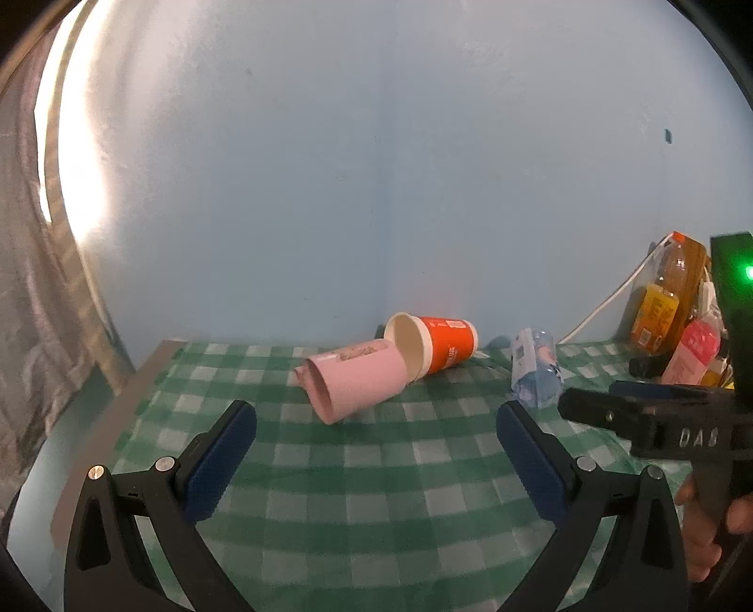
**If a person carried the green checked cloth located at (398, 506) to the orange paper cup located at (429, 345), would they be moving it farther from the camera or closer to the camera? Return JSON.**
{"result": "farther"}

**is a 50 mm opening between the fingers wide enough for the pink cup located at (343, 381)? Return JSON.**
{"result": false}

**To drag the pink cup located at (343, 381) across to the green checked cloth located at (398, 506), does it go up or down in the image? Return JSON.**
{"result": "down"}

